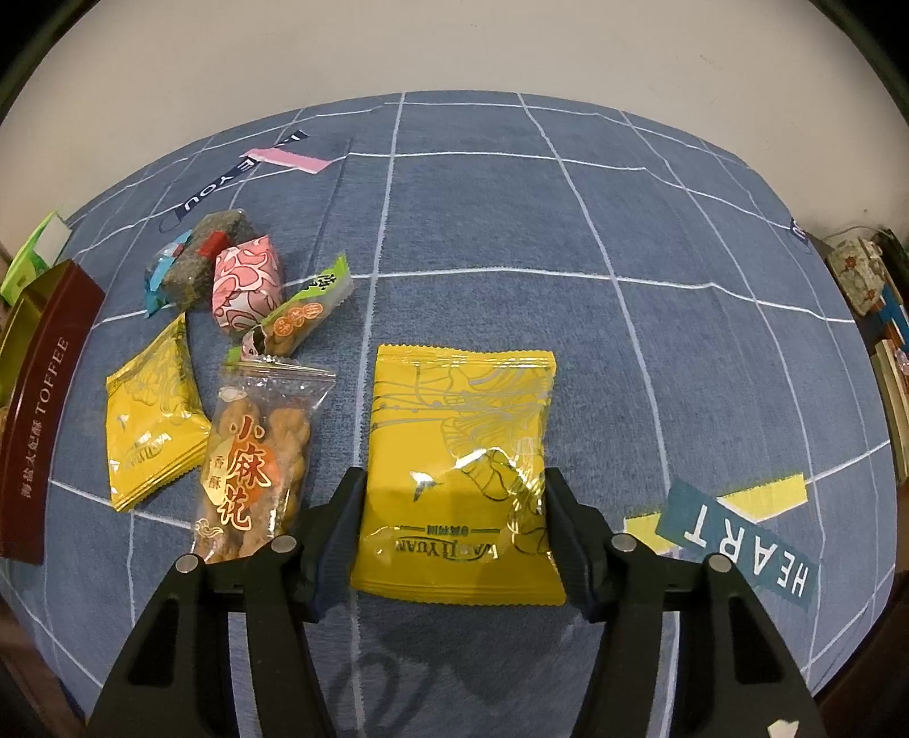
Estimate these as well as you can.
Jaw opening for the yellow snack bag located at x=453, y=529 (mm)?
About 56 millimetres
